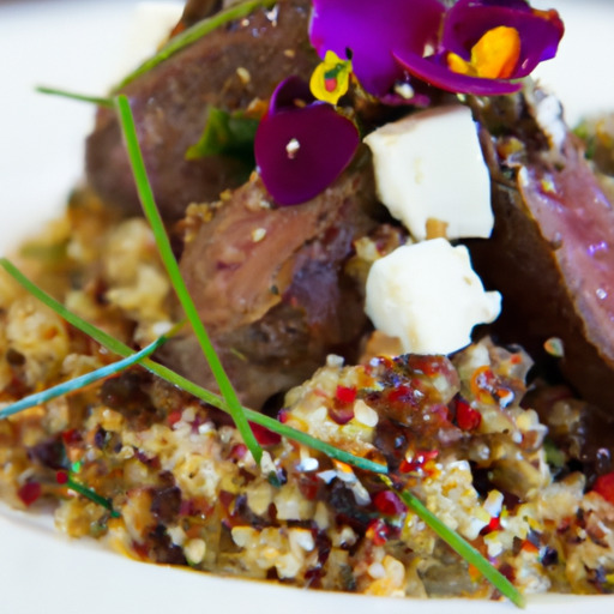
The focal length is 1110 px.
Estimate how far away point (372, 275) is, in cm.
15.8
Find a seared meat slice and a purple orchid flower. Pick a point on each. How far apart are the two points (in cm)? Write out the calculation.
Seared meat slice: pixel (276, 287), depth ≈ 15.8 cm
Purple orchid flower: pixel (301, 144), depth ≈ 16.2 cm
Gap in the image plane ≈ 2.1 cm
Depth gap = 16.2 - 15.8 = 0.4 cm
Distance = √(gap in the image plane² + depth gap²) = √(2.1² + 0.4²) = 2.1 cm
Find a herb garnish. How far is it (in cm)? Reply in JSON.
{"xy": [176, 274], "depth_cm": 14.8}
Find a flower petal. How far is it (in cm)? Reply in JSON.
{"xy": [451, 78], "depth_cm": 15.7}
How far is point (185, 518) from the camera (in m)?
0.151
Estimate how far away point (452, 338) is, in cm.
15.6
